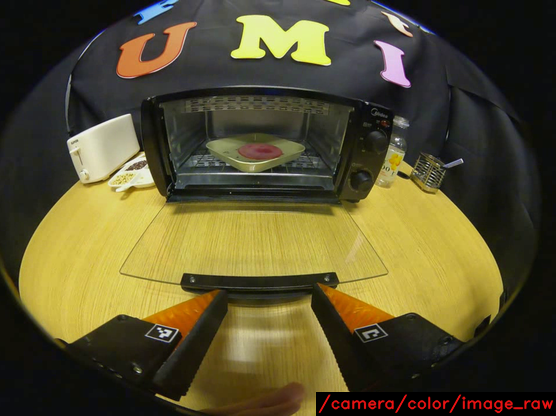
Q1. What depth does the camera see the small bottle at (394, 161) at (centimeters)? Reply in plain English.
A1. The small bottle at (394, 161) lies at roughly 31.3 cm from the camera.

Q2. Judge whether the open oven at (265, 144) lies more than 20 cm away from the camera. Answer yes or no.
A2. yes

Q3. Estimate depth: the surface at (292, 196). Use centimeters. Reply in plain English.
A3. The surface at (292, 196) sits 26.6 cm from the camera.

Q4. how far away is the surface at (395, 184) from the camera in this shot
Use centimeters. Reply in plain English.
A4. The surface at (395, 184) lies at roughly 37.8 cm from the camera.

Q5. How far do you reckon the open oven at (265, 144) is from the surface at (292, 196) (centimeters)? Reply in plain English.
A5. The estimated distance from the surface at (292, 196) to the open oven at (265, 144) is 12.9 cm.

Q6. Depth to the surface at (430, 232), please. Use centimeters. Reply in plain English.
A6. Looking through the camera, the surface at (430, 232) is about 25.2 cm away.

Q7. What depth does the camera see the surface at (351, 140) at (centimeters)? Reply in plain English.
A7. The picture puts the surface at (351, 140) at a depth of 20.8 cm.

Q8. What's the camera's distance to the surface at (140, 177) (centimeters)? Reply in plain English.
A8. The picture puts the surface at (140, 177) at a depth of 29.5 cm.

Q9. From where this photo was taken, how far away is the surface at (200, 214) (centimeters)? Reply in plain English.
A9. The surface at (200, 214) has a depth from the camera of 24.8 cm.

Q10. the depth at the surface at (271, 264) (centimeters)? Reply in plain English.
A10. In camera coordinates, the surface at (271, 264) has a depth of 19.3 cm.

